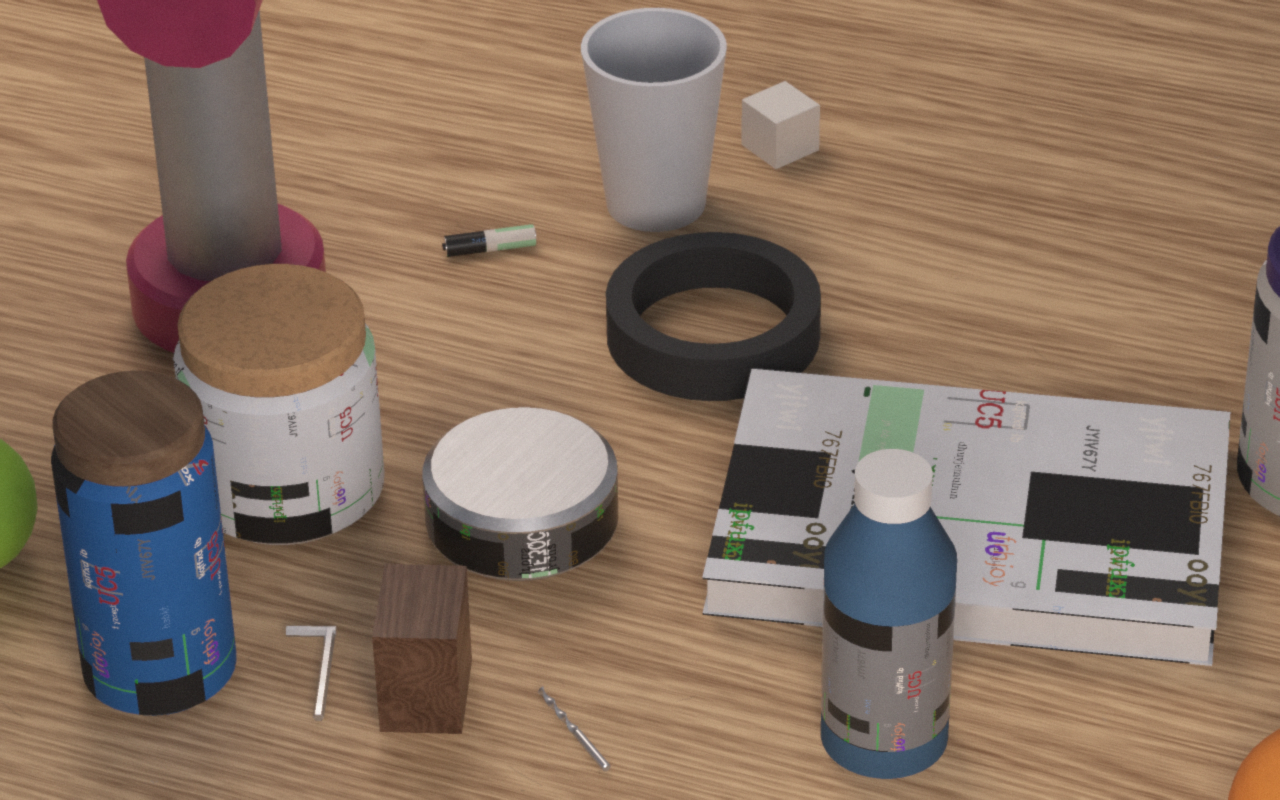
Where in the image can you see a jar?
[143,542]

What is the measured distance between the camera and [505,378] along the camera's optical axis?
168.0 centimetres

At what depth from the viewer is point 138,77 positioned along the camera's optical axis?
1.887 m

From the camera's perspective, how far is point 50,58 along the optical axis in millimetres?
1903

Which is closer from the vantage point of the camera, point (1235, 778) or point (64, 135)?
point (1235, 778)

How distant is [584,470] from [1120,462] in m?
0.236

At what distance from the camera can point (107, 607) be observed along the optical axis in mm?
1462

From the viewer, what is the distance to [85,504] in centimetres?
143.1

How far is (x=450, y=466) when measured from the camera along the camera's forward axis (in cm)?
157.4

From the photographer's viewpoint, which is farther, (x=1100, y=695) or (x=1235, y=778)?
(x=1100, y=695)

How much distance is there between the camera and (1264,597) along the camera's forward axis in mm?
1551

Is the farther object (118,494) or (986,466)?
(986,466)

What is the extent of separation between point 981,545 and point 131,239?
1.558ft

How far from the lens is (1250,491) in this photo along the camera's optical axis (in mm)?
1595

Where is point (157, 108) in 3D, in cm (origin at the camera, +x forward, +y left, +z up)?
(163.8, 21.8, 13.2)

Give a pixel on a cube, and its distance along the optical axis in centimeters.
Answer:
(780,124), 179.7 centimeters

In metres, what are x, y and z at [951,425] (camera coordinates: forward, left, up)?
(1.614, -0.139, -0.011)

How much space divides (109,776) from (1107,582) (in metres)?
0.423

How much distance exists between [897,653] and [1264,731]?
17.0 centimetres
